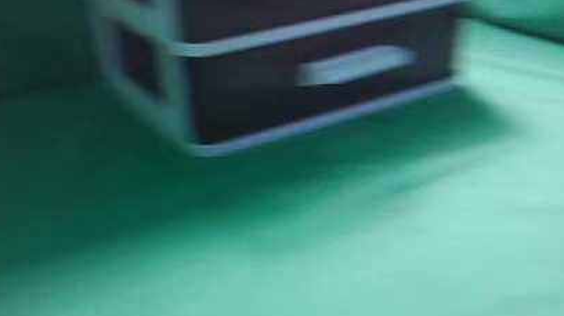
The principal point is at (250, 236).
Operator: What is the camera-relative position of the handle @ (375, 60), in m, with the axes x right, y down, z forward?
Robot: 0.122, -0.173, 0.665
